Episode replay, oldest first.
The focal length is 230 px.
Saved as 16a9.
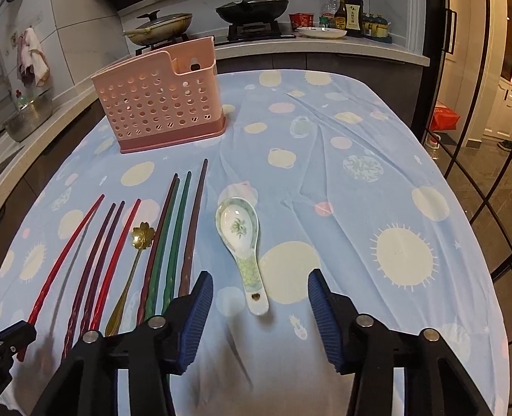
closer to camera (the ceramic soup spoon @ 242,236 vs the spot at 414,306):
The spot at 414,306.
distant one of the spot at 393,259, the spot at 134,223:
The spot at 134,223.
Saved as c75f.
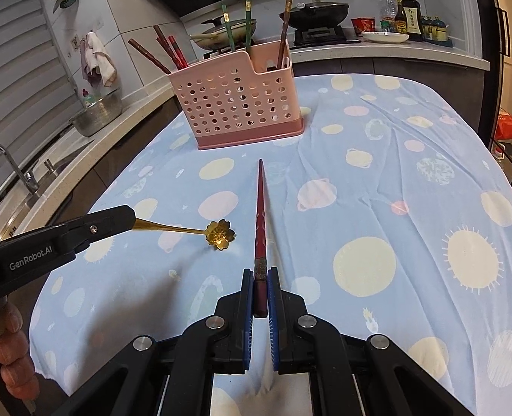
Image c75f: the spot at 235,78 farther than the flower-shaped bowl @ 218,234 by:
7.7 cm.
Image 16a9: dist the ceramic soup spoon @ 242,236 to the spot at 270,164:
10.5 cm.
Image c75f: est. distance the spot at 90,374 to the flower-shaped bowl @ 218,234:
20.2 cm.
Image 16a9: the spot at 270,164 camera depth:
27.2 cm.
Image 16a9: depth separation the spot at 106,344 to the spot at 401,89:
67.5 cm.
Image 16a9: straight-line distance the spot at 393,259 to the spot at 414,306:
4.6 cm.
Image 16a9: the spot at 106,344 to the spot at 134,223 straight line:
18.9 cm.
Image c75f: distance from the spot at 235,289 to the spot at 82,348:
19.2 cm.
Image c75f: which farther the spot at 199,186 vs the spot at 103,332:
The spot at 199,186.
